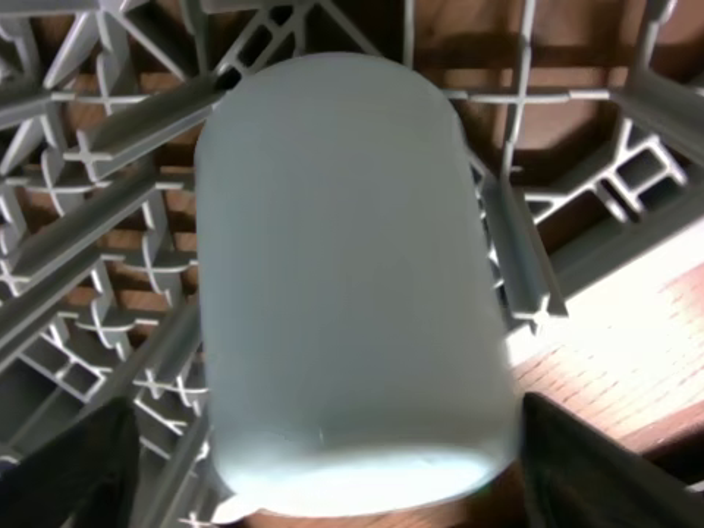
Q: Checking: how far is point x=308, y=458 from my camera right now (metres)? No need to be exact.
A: 0.08
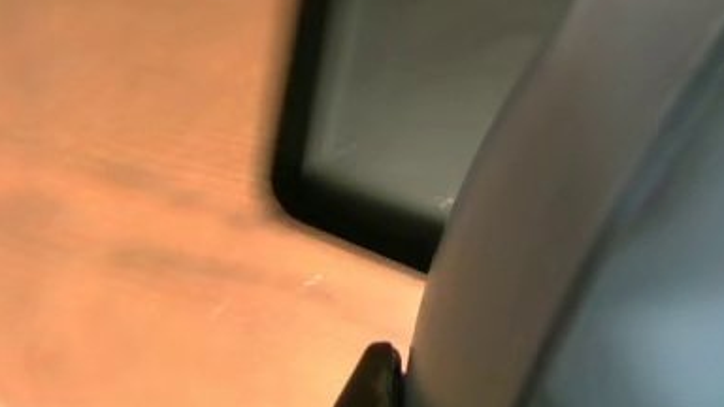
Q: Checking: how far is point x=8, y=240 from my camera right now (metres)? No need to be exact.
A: 0.57
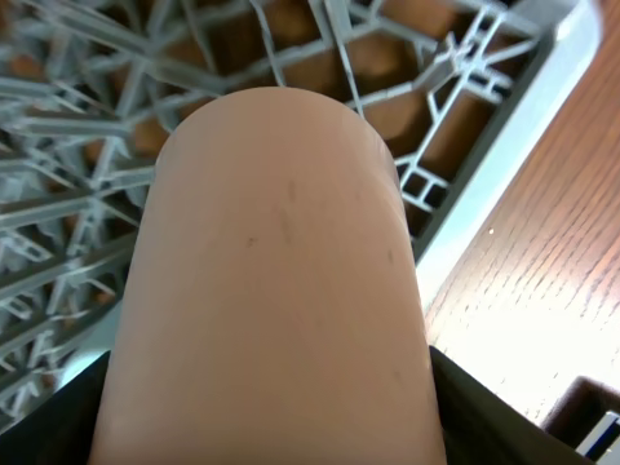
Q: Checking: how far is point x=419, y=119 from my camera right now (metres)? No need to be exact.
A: 0.24
